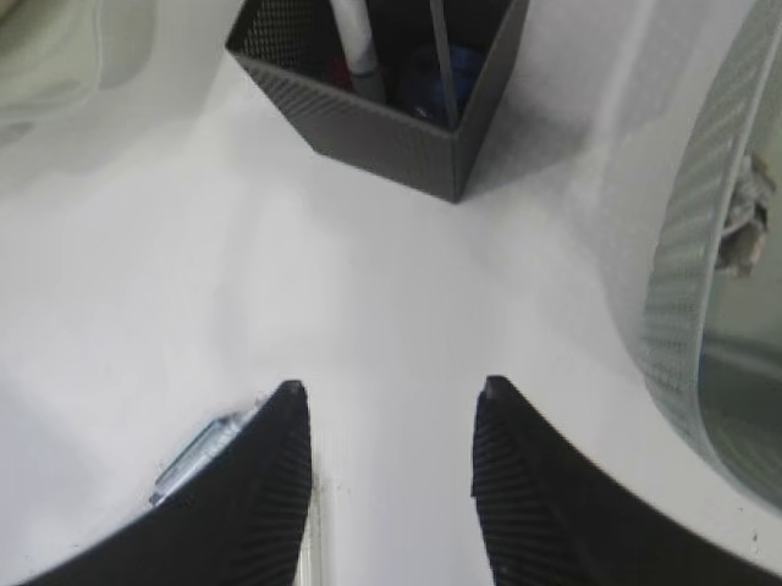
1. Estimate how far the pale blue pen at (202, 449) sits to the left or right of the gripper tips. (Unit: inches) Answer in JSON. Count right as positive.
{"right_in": -3.1}
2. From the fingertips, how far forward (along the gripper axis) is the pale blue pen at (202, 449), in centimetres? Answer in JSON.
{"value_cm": 10.9}
